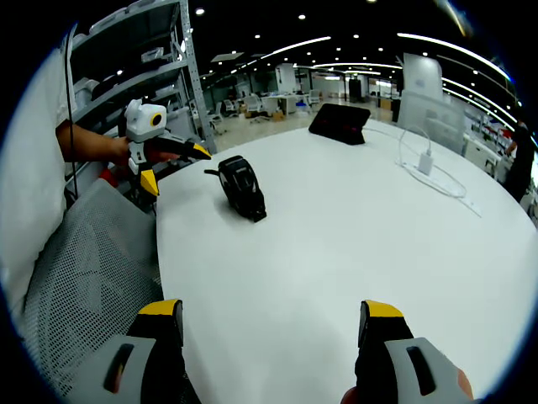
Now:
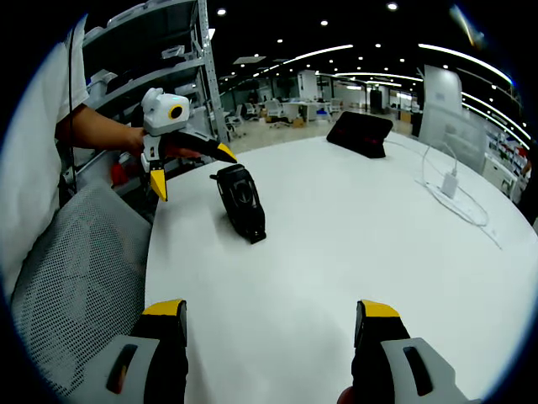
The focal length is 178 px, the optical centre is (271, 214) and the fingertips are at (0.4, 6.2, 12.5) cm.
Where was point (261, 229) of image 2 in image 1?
[261, 208]
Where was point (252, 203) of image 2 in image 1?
[252, 187]
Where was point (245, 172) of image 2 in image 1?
[244, 161]
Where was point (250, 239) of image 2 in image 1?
[253, 218]
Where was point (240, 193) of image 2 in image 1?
[243, 178]
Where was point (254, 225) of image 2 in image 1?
[255, 207]
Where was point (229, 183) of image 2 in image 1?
[231, 171]
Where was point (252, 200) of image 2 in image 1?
[253, 185]
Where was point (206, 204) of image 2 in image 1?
[207, 194]
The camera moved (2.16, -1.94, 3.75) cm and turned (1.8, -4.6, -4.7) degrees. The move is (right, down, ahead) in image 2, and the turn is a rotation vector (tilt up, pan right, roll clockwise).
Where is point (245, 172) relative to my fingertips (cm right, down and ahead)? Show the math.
In image 1: (244, 161)
Lens distortion: small
With the camera's turn undone = (244, 161) rotated by (-1.8, 4.6, 4.7) degrees = (263, 166)
Disparity in x = 263 - 245 = 18 px
Pixels from centre = 263 - 271 = -8 px
Depth = (focal length × move right - pixels from centre × move ahead) / disparity = (178 × 2.16 - (-8) × 3.75) / 18 = (384.48 - (-30)) / 18 = 414.48 / 18 = 23.0 cm
Right of the camera ≈ -3.5 cm
Down from the camera ≈ -5.6 cm
Offset = (right, down, depth) - fingertips = (-3.5, -5.6, 23.0) - (0.4, 6.2, 12.5) = (-3.9, -11.8, 10.5) cm
Is that point where the fingertips would close? no
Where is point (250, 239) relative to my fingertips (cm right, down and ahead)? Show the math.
In image 1: (253, 218)
Lens distortion: small
With the camera's turn undone = (253, 218) rotated by (-1.8, 4.6, 4.7) degrees = (267, 223)
Disparity in x = 267 - 250 = 17 px
Pixels from centre = 267 - 271 = -4 px
Depth = (focal length × move right - pixels from centre × move ahead) / disparity = (178 × 2.16 - (-4) × 3.75) / 17 = (384.48 - (-15)) / 17 = 399.48 / 17 = 23.5 cm
Right of the camera ≈ -2.9 cm
Down from the camera ≈ 3.4 cm
Offset = (right, down, depth) - fingertips = (-2.9, 3.4, 23.5) - (0.4, 6.2, 12.5) = (-3.3, -2.8, 11.0) cm
Is that point where the fingertips would close? no
